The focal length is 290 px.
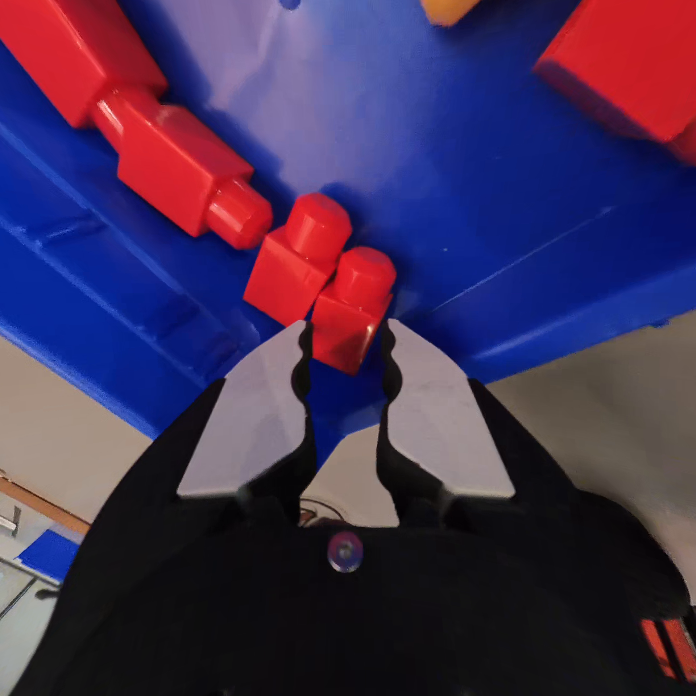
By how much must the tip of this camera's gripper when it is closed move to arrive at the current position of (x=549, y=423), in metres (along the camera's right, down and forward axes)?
(0.126, 0.058, 0.040)

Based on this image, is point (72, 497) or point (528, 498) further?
point (72, 497)

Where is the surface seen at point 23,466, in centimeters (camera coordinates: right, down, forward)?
(-88.6, 32.4, 79.8)

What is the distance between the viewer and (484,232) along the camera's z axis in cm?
12.8

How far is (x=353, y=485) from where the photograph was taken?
0.960 ft

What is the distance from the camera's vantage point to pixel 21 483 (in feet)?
3.120

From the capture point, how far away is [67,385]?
0.423 metres

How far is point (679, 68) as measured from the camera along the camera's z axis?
0.225 ft

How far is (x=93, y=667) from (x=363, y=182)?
0.152 m

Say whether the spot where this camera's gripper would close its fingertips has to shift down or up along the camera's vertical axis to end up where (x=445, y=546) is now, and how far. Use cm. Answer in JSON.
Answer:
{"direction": "down", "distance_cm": 4.4}

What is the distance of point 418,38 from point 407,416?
4.94 inches

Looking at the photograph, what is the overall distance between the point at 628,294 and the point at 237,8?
16.5 centimetres

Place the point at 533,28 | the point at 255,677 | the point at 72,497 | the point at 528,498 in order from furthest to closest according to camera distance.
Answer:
the point at 72,497 > the point at 533,28 > the point at 528,498 > the point at 255,677

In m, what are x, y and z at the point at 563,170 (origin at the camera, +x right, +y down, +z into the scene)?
(0.080, -0.066, 0.108)

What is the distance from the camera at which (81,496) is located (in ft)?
2.715

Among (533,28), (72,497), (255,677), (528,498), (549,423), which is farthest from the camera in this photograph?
(72,497)

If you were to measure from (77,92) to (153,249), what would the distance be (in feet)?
0.188

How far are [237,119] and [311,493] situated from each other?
41.5 cm

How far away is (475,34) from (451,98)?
0.017 m

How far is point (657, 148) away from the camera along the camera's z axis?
98 millimetres

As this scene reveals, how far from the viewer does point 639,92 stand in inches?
2.86

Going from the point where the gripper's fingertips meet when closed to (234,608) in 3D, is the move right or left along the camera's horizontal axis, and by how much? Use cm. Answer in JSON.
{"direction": "left", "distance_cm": 1.7}

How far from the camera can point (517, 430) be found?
7.6 centimetres

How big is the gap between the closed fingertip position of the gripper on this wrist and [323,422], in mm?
54

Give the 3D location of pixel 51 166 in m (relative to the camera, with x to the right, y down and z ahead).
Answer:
(-0.114, -0.070, 0.113)

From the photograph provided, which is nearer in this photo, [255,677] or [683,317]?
[255,677]

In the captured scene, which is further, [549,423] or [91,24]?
[549,423]
